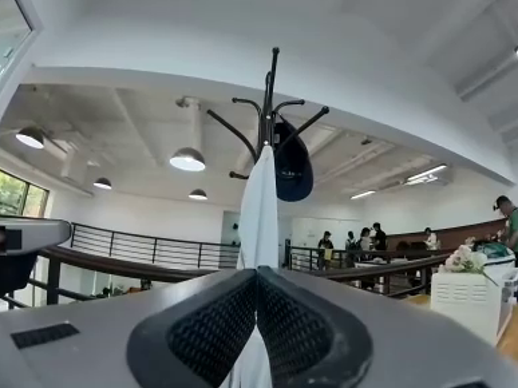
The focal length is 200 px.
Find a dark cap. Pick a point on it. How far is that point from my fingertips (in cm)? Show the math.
Where the fingertips would meet: at (245, 263), depth ≈ 10.7 cm
Dark cap: at (293, 165), depth ≈ 65.6 cm
Forward = object depth − fingertip depth = 65.6 − 10.7 = 54.9 cm
Right of the fingertips ≈ 12.4 cm
Down from the fingertips ≈ -6.2 cm
Distance = √(forward² + right² + down²) = √(54.9² + 12.4² + (-6.2)²) = 56.6 cm
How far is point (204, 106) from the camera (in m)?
3.874
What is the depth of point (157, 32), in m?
1.307
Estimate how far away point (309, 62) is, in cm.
159.8
